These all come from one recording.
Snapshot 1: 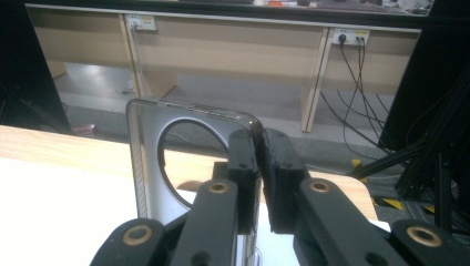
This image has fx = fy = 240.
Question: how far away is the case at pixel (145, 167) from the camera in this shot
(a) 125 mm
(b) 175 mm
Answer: b

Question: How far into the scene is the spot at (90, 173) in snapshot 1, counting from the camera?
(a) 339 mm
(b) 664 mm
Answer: a

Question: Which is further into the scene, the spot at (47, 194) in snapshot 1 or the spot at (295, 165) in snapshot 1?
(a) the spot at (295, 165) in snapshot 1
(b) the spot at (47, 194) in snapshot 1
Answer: b

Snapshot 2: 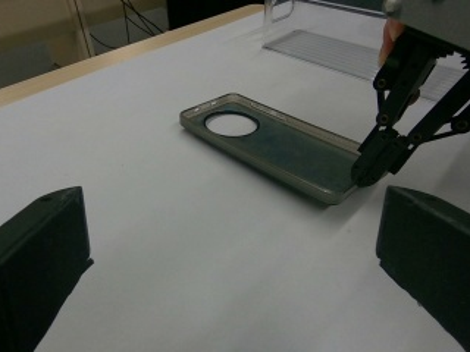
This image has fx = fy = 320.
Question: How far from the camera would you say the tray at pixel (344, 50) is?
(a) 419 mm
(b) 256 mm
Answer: a

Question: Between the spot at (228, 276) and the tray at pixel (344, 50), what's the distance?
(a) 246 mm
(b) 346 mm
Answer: b

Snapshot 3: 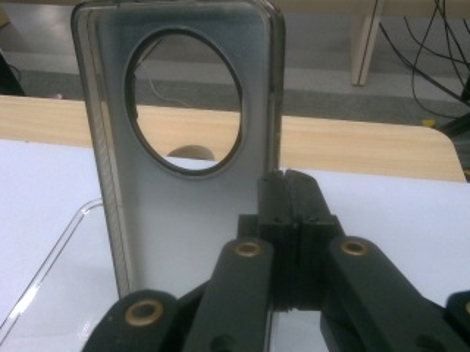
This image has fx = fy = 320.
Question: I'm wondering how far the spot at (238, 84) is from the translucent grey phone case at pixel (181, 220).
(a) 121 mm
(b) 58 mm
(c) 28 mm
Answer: b

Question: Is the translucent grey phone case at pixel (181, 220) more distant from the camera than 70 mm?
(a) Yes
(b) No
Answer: a

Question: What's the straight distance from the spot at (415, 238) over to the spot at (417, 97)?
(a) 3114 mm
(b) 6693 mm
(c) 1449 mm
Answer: c

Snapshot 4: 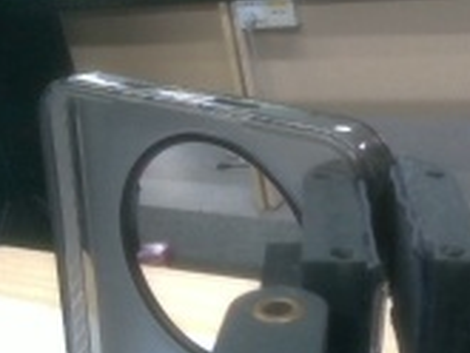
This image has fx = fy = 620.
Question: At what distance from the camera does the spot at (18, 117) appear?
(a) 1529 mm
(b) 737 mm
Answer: a

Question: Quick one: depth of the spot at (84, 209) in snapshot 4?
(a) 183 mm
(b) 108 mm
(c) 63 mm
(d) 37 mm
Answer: a

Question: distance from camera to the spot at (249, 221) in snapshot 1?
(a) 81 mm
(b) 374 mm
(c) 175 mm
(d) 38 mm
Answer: a

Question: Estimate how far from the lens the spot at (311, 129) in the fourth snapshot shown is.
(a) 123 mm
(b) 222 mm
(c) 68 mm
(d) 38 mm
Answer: a

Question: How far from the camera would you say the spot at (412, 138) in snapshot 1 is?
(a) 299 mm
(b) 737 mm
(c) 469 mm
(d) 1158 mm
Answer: d

